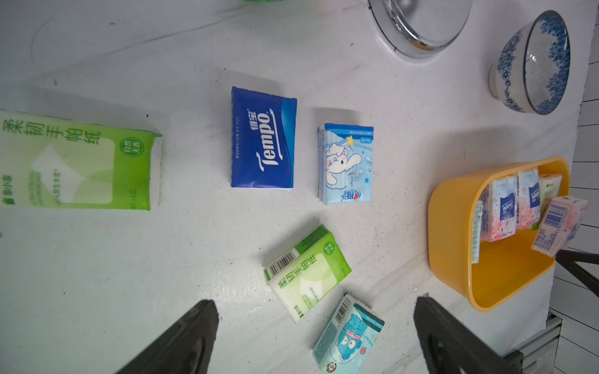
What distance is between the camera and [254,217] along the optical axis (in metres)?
0.20

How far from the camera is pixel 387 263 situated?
0.903 feet

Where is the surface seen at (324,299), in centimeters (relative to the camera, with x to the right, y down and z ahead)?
(1.8, 12.1, 24.4)

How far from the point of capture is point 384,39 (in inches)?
9.25

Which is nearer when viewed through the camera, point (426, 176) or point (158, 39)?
point (158, 39)

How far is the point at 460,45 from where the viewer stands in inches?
11.05

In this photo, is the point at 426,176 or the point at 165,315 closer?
the point at 165,315

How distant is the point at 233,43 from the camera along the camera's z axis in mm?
178

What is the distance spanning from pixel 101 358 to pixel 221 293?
9.4 centimetres

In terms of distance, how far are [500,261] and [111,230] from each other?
0.50m

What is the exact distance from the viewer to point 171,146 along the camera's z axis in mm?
169

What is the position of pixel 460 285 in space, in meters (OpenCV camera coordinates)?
(0.184, 0.111, 0.256)

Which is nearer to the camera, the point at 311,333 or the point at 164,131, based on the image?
the point at 164,131

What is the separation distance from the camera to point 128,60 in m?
0.15

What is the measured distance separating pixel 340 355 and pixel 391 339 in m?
0.11

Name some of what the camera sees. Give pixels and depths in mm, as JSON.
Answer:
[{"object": "dark blue packet", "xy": [263, 139], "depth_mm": 168}]

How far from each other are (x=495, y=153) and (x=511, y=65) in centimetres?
13.0

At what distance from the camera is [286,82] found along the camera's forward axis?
198 mm
